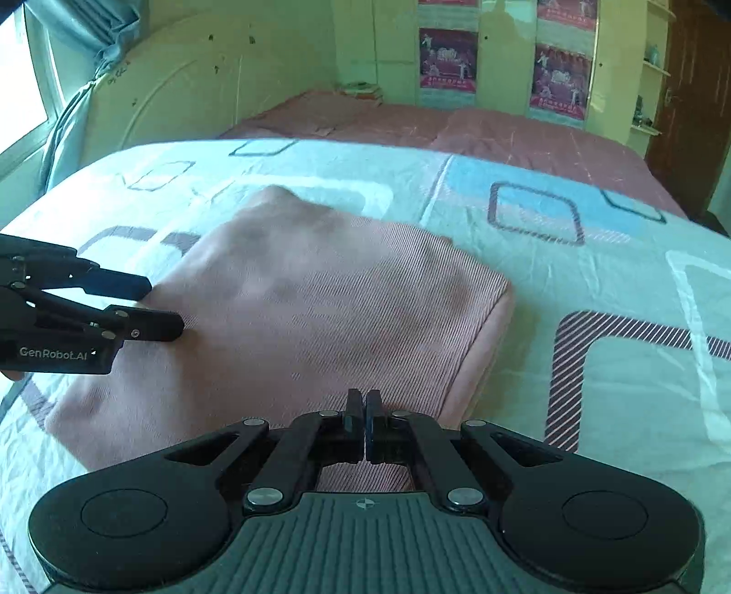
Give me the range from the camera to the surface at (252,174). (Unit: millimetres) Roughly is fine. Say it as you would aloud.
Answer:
four hundred twenty-six millimetres
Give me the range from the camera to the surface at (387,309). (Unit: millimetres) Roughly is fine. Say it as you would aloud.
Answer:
two hundred eight millimetres
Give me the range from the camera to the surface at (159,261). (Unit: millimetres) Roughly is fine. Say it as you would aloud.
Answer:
three hundred nine millimetres
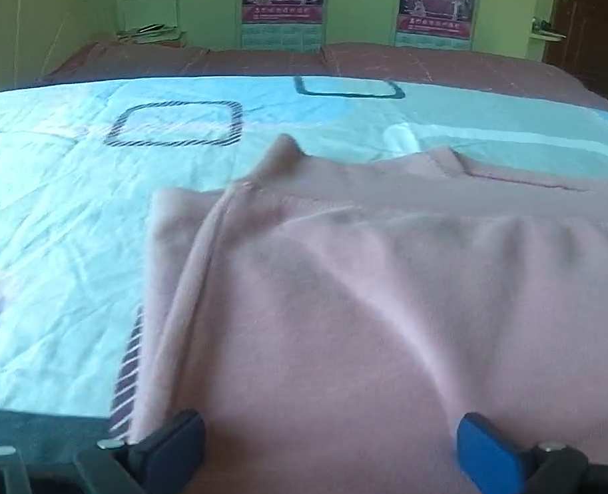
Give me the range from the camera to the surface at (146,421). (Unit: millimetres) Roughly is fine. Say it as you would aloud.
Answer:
one hundred forty-five millimetres
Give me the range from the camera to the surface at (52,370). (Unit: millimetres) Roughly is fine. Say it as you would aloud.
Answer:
one hundred seventy-five millimetres
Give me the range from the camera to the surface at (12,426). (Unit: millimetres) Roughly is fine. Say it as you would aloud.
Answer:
one hundred fifty-one millimetres
